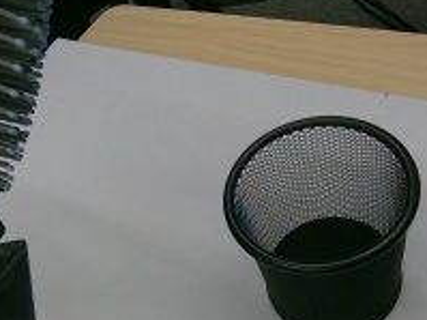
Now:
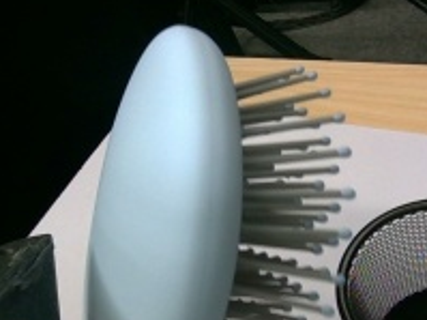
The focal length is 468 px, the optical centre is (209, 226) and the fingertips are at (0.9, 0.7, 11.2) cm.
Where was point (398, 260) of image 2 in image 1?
[289, 182]
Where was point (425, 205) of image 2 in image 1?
[316, 121]
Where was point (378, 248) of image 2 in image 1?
[269, 164]
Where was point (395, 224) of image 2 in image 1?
[284, 140]
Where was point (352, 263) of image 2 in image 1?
[241, 174]
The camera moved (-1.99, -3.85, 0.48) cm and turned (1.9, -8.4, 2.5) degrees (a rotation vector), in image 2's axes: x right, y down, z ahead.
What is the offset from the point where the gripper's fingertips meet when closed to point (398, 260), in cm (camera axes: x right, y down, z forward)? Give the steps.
In image 1: (289, 182)
Lens distortion: small
With the camera's turn undone = (289, 182) rotated by (-1.9, 8.4, -2.5) degrees = (360, 191)
Shift in y = 191 - 260 = -69 px
Pixels from centre = 191 - 226 = -35 px
Depth = (focal length * move down - pixels from centre * move ahead) / shift = (468 * (-3.85) - (-35) * 0.48) / (-69) = (-1801.8 - (-16.8)) / (-69) = -1785 / (-69) = 25.9 cm
Right of the camera = (x - centre x) * depth / focal length = (398 - 209) * 25.9 / 468 = 10.5 cm
Down from the camera = (y - centre y) * depth / focal length = (260 - 226) * 25.9 / 468 = 1.9 cm
Offset = (right, down, depth) - fingertips = (10.5, 1.9, 25.9) - (0.9, 0.7, 11.2) = (9.6, 1.2, 14.7) cm
Would the fingertips close on that exact spot? no
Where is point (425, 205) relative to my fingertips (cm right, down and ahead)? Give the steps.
In image 1: (316, 121)
Lens distortion: small
With the camera's turn undone = (316, 121) rotated by (-1.9, 8.4, -2.5) degrees = (386, 127)
Shift in y = 127 - 205 = -78 px
Pixels from centre = 127 - 226 = -99 px
Depth = (focal length * move down - pixels from centre * move ahead) / shift = (468 * (-3.85) - (-99) * 0.48) / (-78) = (-1801.8 - (-47.52)) / (-78) = -1754.28 / (-78) = 22.5 cm
Right of the camera = (x - centre x) * depth / focal length = (425 - 209) * 22.5 / 468 = 10.4 cm
Down from the camera = (y - centre y) * depth / focal length = (205 - 226) * 22.5 / 468 = -1.0 cm
Offset = (right, down, depth) - fingertips = (10.4, -1.0, 22.5) - (0.9, 0.7, 11.2) = (9.5, -1.7, 11.3) cm
Would the fingertips close on that exact spot? no
